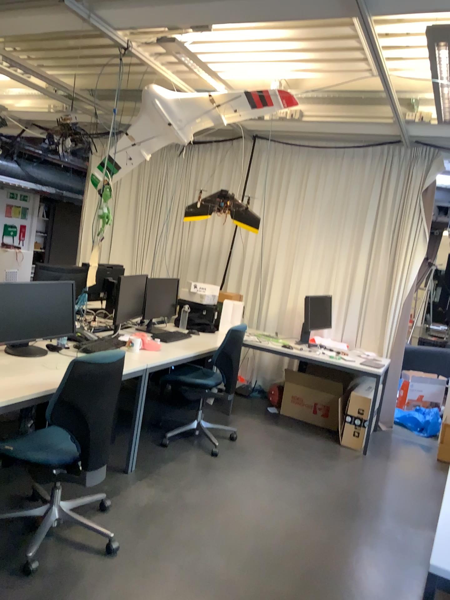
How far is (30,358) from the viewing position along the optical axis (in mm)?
2916

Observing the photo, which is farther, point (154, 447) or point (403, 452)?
point (403, 452)

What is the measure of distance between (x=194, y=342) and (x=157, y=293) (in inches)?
30.8

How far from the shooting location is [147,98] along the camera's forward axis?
3.68 meters

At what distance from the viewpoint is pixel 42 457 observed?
236cm

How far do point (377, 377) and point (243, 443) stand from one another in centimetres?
134

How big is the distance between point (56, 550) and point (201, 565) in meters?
0.70

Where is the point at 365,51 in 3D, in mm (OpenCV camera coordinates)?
(999, -1765, 3572)

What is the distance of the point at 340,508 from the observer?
10.6 feet

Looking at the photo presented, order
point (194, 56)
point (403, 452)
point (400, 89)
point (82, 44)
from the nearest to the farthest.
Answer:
point (82, 44), point (194, 56), point (400, 89), point (403, 452)

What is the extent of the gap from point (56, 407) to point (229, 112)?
275cm

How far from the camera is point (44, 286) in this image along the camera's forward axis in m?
3.10

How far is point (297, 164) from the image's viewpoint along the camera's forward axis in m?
4.88

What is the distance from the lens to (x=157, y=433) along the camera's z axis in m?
3.94

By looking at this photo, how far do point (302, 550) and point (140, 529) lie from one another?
877 mm

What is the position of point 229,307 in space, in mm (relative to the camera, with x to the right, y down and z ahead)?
(37, 88, 4984)

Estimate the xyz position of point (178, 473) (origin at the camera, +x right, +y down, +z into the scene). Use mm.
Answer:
(-323, 1183, 3373)

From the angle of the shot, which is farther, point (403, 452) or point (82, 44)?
point (403, 452)

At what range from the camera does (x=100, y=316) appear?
4.27m

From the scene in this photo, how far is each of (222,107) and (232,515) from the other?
2.97 meters

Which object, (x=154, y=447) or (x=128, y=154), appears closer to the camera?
(x=154, y=447)

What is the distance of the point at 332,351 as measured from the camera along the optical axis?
15.1 feet

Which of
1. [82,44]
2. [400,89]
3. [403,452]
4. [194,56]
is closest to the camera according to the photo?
[82,44]
